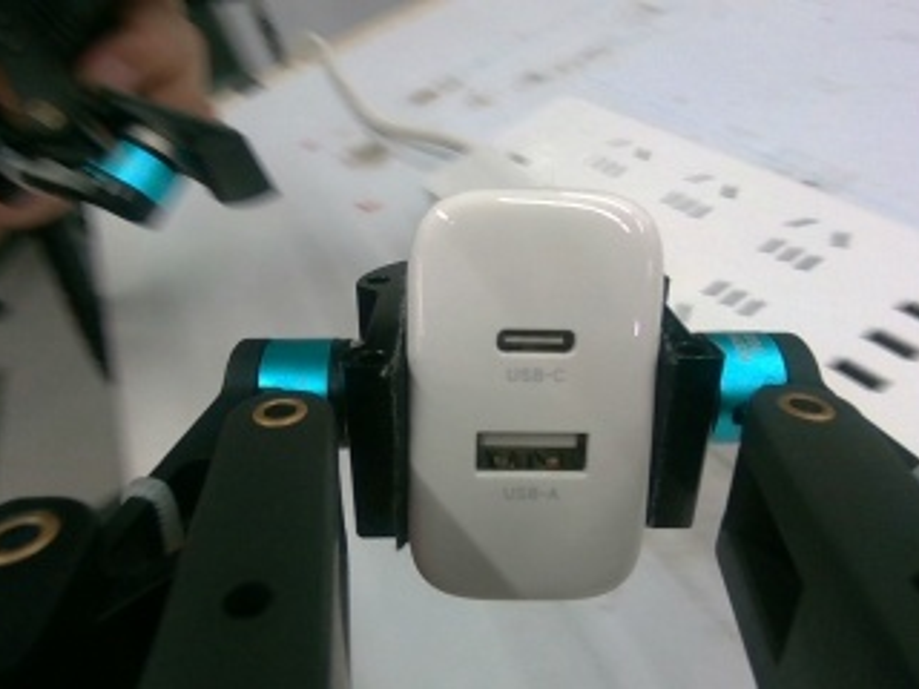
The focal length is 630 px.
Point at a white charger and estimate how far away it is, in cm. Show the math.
Position in the image: (535, 277)
Opposite edges: (535, 190), (535, 598)
Size in pixels = 598 - 190 = 408 px
Actual size ≈ 5.2 cm
Depth = focal length × actual size / size in pixels = 630 × 5.2 / 408 = 8.0 cm
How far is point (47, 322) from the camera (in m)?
1.727
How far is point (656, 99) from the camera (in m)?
0.329
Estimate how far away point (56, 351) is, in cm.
162.2
